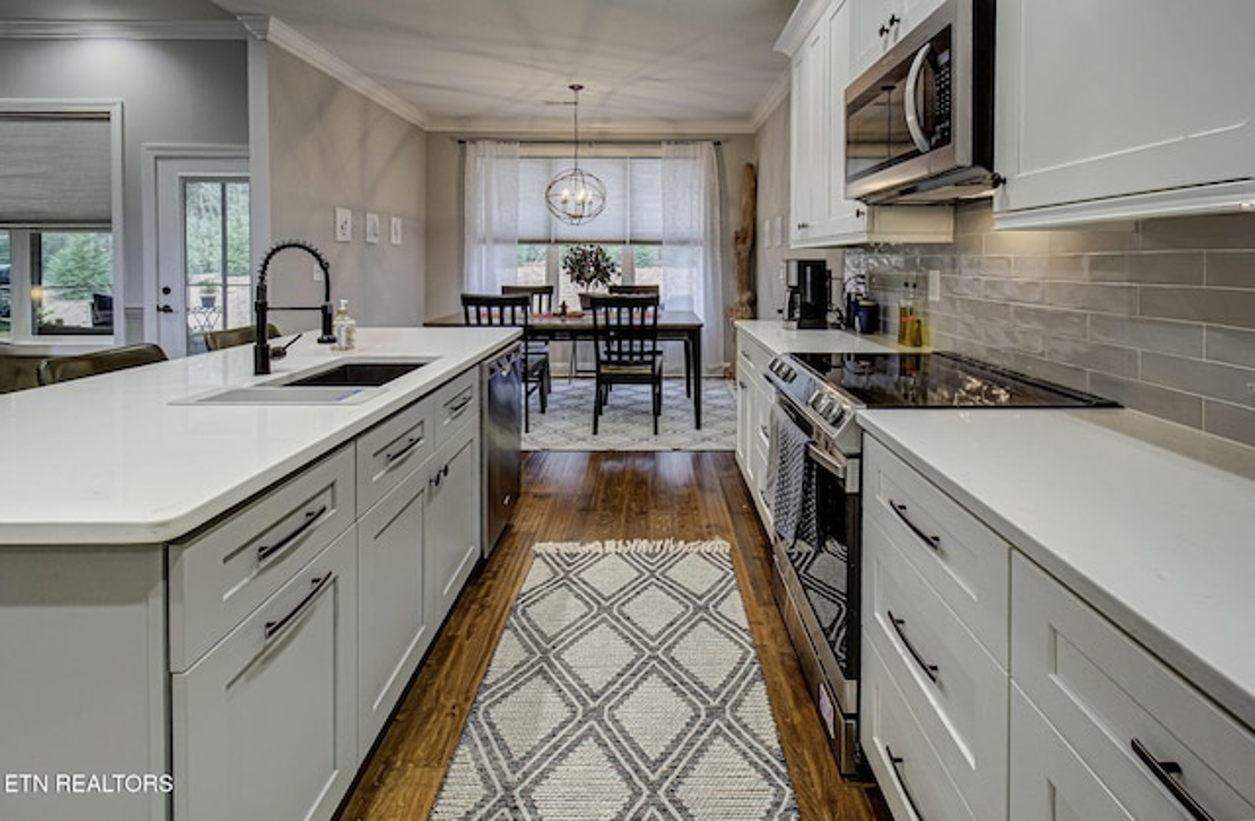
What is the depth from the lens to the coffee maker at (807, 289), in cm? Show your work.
Edge pixels: (808, 259), (807, 329)
Real size across the line of sight ≈ 36.1 cm
Apparent size = √((808 − 807)² + (329 − 259)²) = 70 px
Focal length ≈ 840 px
Depth = focal length × real size ÷ apparent size = 840 × 36.1 ÷ 70 = 433.2 cm
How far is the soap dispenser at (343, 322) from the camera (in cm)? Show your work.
Edge pixels: (344, 299), (344, 351)
Real size across the line of sight ≈ 19.1 cm
Apparent size = 351 − 299 = 52 px
Depth = focal length × real size ÷ apparent size = 840 × 19.1 ÷ 52 = 308.5 cm
